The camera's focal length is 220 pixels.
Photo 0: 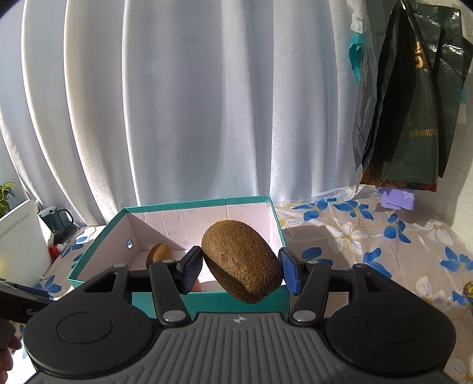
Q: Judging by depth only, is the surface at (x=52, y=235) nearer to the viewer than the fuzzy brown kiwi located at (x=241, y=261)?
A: no
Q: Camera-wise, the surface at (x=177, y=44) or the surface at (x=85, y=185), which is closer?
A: the surface at (x=177, y=44)
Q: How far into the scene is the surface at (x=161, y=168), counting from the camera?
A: 19.5 inches
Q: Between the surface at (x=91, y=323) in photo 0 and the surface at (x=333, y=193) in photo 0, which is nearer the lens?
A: the surface at (x=91, y=323) in photo 0
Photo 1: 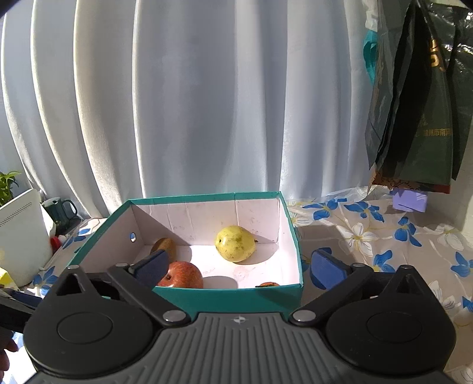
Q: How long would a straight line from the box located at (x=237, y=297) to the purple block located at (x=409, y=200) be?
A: 14.8 inches
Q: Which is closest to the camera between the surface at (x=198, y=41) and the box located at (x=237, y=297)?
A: the box located at (x=237, y=297)
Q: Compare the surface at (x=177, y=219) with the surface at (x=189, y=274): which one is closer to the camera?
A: the surface at (x=189, y=274)
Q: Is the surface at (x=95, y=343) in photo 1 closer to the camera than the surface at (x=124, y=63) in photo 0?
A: yes
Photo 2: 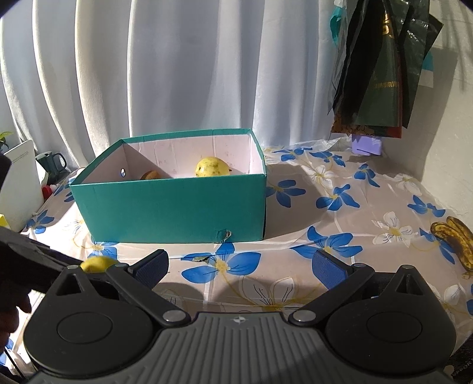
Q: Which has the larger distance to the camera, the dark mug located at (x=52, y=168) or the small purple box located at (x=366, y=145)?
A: the dark mug
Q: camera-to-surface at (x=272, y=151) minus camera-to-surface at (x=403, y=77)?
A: 12.4 inches
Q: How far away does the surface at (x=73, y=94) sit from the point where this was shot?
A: 17.8 inches
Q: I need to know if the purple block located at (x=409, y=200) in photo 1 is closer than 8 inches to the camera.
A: no
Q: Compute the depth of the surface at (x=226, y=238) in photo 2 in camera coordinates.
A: 12.2 inches
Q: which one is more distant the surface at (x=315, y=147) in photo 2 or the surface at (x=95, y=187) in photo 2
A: the surface at (x=315, y=147) in photo 2
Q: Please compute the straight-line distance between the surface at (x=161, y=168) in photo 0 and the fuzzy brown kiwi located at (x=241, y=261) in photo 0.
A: 17.0 inches
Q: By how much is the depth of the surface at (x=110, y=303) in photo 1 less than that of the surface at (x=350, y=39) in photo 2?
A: 8.9 inches
